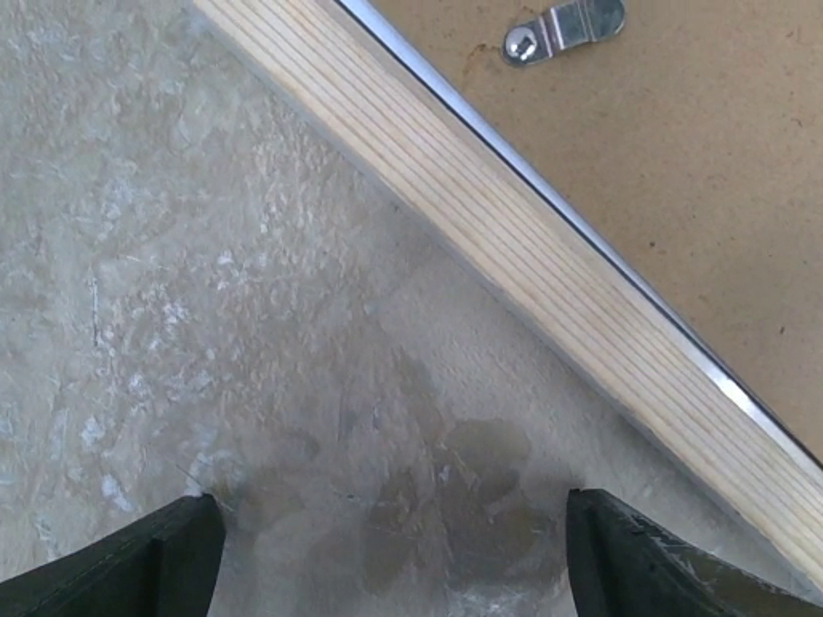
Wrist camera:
With the gripper as reference, the plain brown backing board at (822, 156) sits to the right.
The picture puts the plain brown backing board at a depth of 5.5 in.
